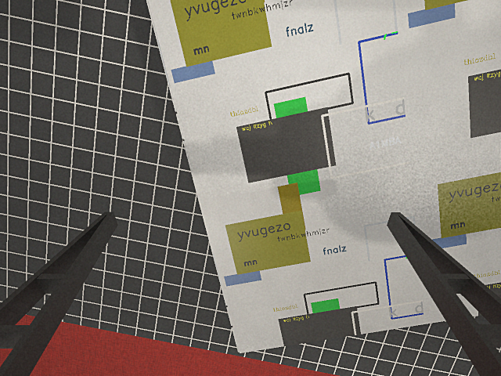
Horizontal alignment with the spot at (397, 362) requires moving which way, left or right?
Right
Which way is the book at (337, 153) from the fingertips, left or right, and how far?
Right: 3.8 centimetres
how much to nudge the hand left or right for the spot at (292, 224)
Right: 1.9 centimetres
